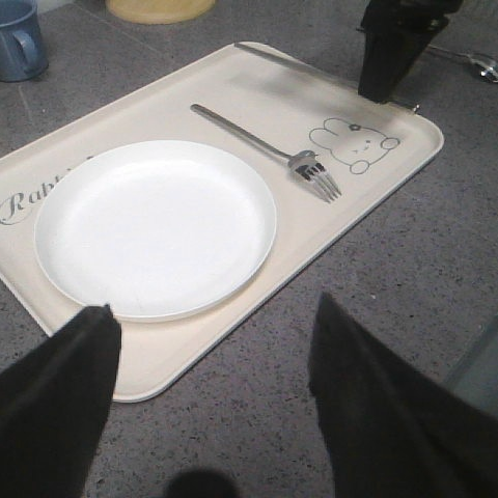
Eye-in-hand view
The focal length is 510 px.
| the white plate width estimate | 18.1 cm |
| the white plate camera distance | 40.4 cm |
